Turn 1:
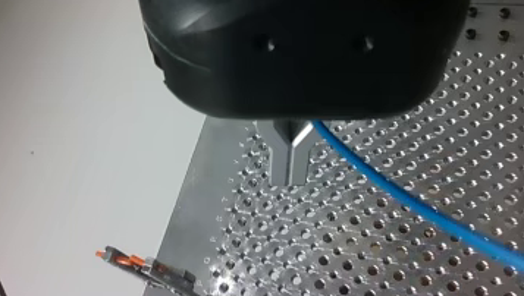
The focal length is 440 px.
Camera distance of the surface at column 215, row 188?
17.1 in
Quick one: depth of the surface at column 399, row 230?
14.9 in
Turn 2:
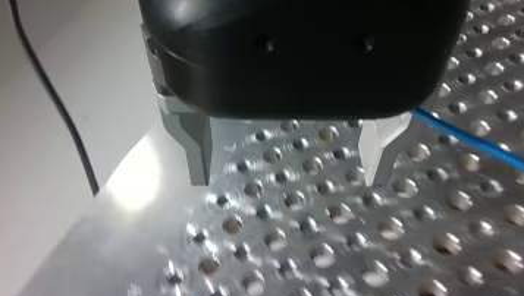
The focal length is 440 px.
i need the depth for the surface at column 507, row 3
9.6 in
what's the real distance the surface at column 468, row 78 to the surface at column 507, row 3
2.4 in
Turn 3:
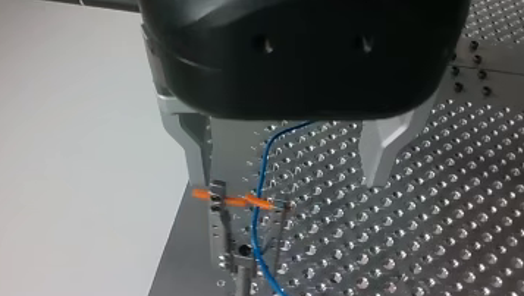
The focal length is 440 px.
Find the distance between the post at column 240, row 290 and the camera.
9.2 in
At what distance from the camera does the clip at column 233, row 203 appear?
7.2 in
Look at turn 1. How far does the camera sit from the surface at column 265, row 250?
15.4 in
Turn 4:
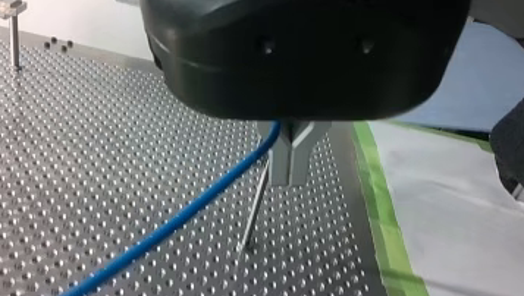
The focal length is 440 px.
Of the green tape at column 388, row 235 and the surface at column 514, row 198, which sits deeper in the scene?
the surface at column 514, row 198
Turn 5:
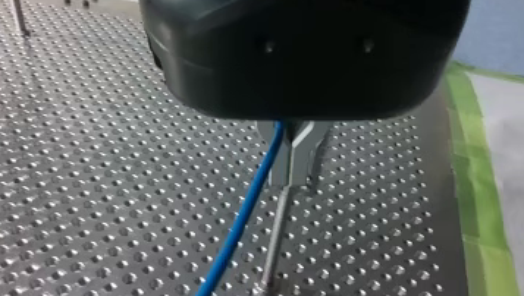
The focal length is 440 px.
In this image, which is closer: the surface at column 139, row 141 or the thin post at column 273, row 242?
the thin post at column 273, row 242
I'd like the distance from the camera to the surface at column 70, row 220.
14.2 in
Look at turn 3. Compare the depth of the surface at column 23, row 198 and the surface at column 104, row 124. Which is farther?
the surface at column 104, row 124
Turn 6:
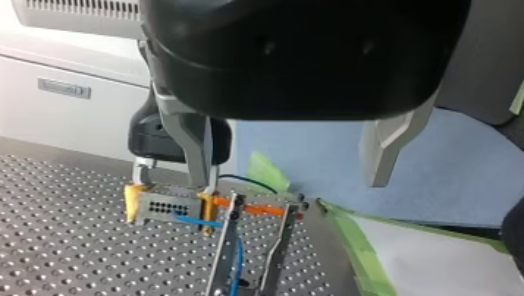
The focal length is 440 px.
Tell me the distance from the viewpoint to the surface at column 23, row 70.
40.7 in
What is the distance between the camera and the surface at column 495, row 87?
43.7 in
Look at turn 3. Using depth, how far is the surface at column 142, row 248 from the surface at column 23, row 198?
4.6 in
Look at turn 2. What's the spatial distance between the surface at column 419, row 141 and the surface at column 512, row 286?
2.7 in
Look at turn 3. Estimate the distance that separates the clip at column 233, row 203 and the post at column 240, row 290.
2.9 in
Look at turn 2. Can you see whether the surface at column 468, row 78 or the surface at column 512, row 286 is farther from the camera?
the surface at column 468, row 78
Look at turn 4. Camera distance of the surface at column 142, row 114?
26.3 in
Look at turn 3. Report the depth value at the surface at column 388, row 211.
14.9 in
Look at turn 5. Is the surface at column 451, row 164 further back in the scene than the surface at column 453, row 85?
no
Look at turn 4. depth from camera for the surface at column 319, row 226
21.3 in
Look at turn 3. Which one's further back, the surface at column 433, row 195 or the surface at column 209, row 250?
the surface at column 433, row 195
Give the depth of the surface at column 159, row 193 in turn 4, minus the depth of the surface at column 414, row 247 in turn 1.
6.1 in
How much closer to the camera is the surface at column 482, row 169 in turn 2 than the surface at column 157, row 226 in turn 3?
7.0 in
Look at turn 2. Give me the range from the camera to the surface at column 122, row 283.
7.1 in
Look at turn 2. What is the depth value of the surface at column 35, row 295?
7.3 in
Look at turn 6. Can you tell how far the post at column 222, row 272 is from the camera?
7.8 in
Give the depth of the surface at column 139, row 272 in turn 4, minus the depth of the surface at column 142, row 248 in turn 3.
3.0 in
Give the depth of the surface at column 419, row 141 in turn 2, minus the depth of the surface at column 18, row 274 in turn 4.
-7.3 in
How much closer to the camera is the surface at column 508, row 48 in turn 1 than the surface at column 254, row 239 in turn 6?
3.1 in
